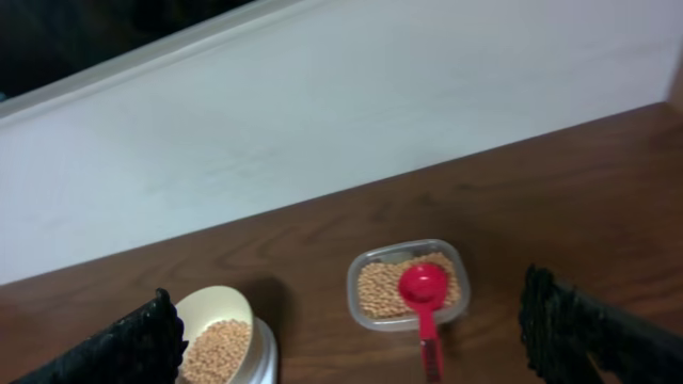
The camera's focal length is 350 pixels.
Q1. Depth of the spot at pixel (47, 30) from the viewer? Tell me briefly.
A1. 59.8 centimeters from the camera.

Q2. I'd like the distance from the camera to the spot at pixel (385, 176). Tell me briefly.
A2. Roughly 71.2 centimeters from the viewpoint.

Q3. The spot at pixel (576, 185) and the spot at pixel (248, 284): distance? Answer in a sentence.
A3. I get 60.1 centimeters.

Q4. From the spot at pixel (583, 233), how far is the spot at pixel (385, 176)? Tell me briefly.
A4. Around 34.7 centimeters, point to point.

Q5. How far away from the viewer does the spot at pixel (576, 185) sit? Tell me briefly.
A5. Depth: 57.8 centimeters.

